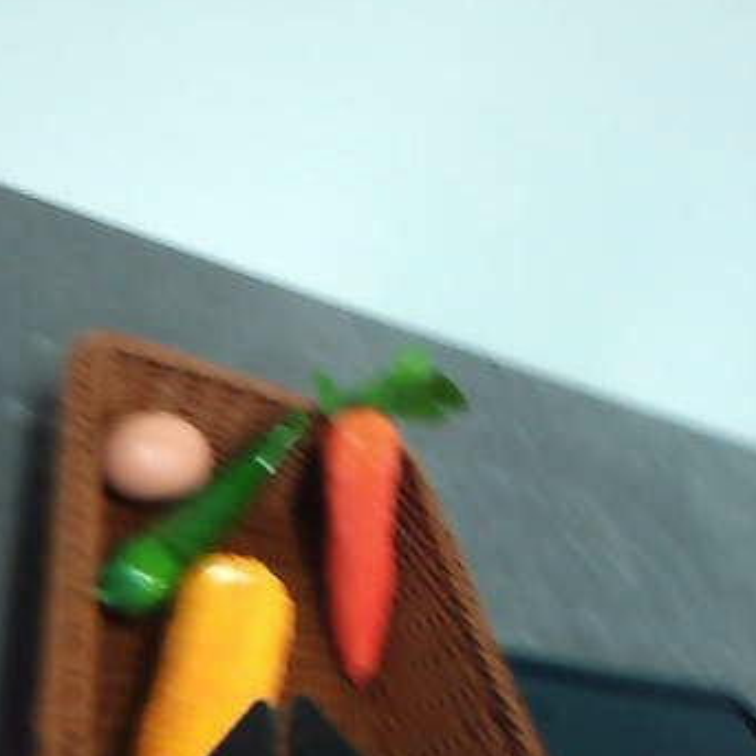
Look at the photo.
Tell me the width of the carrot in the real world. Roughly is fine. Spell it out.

thirty-four millimetres

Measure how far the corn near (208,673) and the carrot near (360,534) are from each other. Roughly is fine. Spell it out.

one hundred forty-six millimetres

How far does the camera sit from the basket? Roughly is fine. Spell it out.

four hundred eighteen millimetres

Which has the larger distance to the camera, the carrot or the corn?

the carrot

